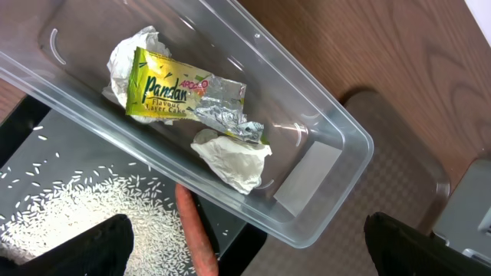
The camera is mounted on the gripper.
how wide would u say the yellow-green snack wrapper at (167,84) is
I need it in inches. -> 2.6 in
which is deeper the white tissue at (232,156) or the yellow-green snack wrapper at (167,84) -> the white tissue
